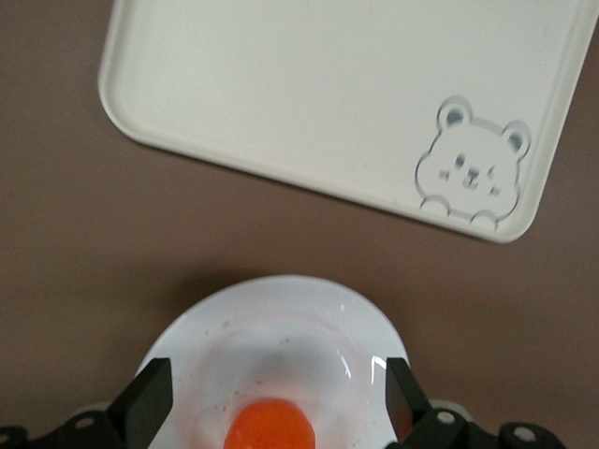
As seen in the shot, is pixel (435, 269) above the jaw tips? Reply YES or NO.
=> YES
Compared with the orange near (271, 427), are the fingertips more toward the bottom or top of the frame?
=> top
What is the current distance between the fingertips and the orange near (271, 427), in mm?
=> about 149 millimeters
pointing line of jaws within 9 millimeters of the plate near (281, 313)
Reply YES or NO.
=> NO
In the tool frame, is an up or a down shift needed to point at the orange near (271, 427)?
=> down
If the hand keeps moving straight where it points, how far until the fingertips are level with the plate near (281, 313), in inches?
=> about 5.1 inches
